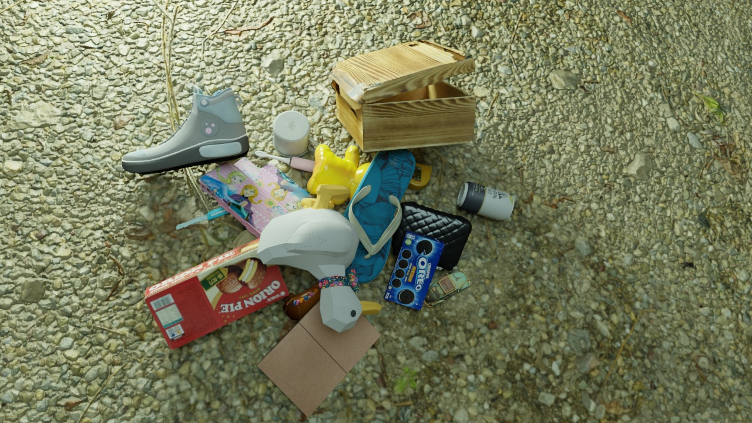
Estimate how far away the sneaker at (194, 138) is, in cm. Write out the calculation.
Edge pixels: (121, 159), (248, 137)
Actual span parallel to the image plane ~ 26.0 cm
Span in pixels = sqrt((248 - 121)**2 + (159 - 137)**2) = 129 px
Focal length ~ 540 px
Depth = focal length * actual span / span in pixels = 540 * 26.0 / 129 = 108.8 cm
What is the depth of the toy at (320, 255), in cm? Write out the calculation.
Edge pixels: (337, 185), (338, 332)
Actual span parallel to the image plane ~ 27.3 cm
Span in pixels = sqrt((338 - 337)**2 + (332 - 185)**2) = 147 px
Depth = focal length * actual span / span in pixels = 540 * 27.3 / 147 = 100.3 cm
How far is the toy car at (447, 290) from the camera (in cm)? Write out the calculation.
Edge pixels: (424, 302), (467, 277)
Actual span parallel to the image plane ~ 10.4 cm
Span in pixels = sqrt((467 - 424)**2 + (302 - 277)**2) = 50 px
Depth = focal length * actual span / span in pixels = 540 * 10.4 / 50 = 112.3 cm
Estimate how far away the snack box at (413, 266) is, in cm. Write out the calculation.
Edge pixels: (425, 236), (402, 305)
Actual span parallel to the image plane ~ 14.8 cm
Span in pixels = sqrt((425 - 402)**2 + (305 - 236)**2) = 73 px
Depth = focal length * actual span / span in pixels = 540 * 14.8 / 73 = 109.5 cm
